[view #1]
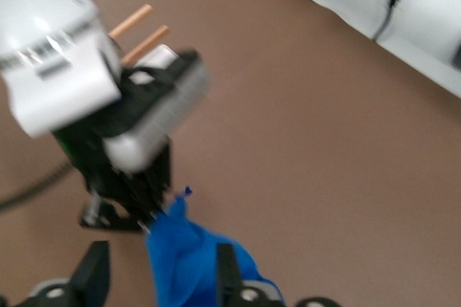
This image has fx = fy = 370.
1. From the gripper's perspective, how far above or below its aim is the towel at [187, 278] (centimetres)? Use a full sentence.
In the end effector frame, the vertical misalignment between the approach axis and the towel at [187, 278] is 6.3 centimetres down.
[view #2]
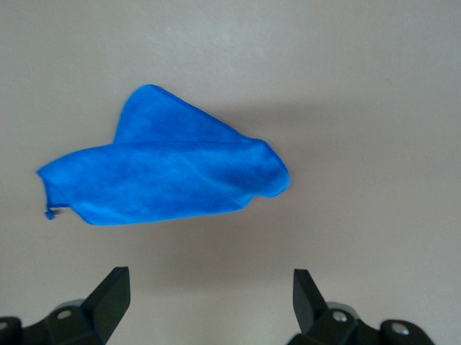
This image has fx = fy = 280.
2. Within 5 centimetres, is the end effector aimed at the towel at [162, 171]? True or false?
false
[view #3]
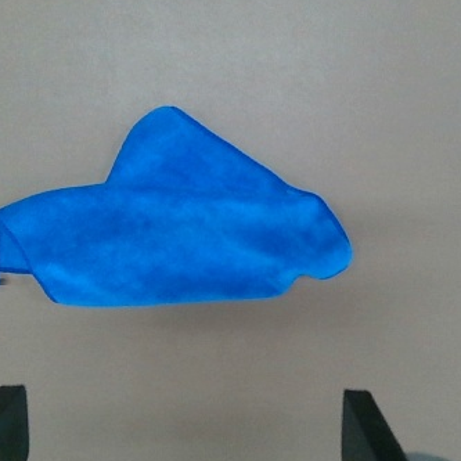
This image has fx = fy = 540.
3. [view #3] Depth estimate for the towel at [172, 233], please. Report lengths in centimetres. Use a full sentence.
From the lens, the towel at [172, 233] is about 53.5 centimetres away.
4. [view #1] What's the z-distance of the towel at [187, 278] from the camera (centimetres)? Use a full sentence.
The z-distance from the camera to the towel at [187, 278] is 27.0 centimetres.
